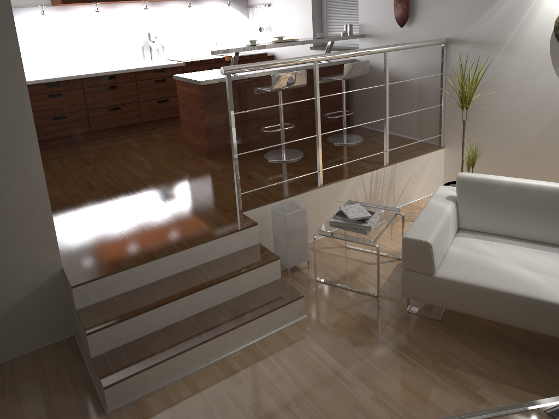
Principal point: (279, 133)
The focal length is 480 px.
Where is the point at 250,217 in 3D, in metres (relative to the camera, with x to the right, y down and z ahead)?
(-0.22, 0.63, 3.52)

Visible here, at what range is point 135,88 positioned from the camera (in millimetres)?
5856

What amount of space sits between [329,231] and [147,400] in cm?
145

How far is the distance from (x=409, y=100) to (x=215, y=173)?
7.00 ft

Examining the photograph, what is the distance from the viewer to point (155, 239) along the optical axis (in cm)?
312

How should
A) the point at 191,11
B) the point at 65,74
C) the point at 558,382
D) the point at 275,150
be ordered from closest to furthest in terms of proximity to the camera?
the point at 558,382 → the point at 275,150 → the point at 65,74 → the point at 191,11

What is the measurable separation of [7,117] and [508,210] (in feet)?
9.65

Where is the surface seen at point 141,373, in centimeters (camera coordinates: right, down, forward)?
(-69, 121, 240)

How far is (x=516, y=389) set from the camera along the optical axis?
2.33 meters

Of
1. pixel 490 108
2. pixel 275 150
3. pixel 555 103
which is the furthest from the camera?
pixel 275 150

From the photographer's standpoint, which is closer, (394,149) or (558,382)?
(558,382)

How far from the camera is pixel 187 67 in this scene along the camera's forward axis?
20.3 ft

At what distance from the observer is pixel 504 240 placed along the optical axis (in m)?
2.94

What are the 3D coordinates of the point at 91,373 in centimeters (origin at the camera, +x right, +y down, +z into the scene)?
(-102, 130, 259)

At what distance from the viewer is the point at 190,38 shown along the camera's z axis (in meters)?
6.80

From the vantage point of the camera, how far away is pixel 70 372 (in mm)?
2616

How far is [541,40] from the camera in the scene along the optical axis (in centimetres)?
371

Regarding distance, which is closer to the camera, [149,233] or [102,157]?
[149,233]

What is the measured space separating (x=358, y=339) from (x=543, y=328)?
0.96 metres

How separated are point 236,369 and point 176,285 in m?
0.59

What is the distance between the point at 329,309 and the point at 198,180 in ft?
5.46

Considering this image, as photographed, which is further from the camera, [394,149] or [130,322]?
[394,149]

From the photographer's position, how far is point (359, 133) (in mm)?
5336
